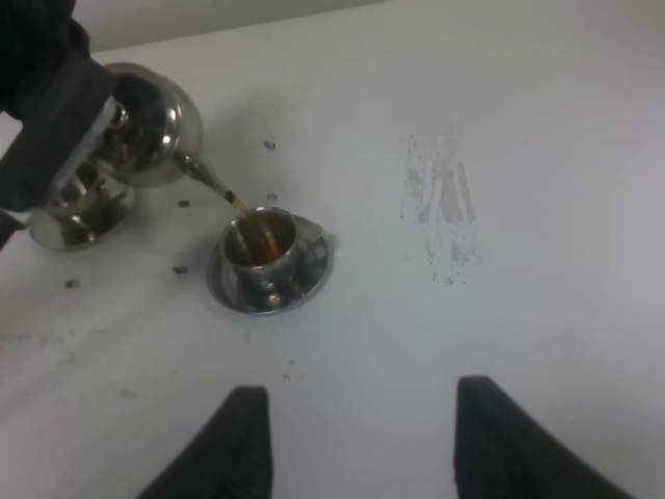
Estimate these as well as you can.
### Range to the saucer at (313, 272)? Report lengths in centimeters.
45 centimeters

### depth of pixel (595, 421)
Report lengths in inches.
14 inches

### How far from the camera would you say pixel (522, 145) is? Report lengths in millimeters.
513 millimeters

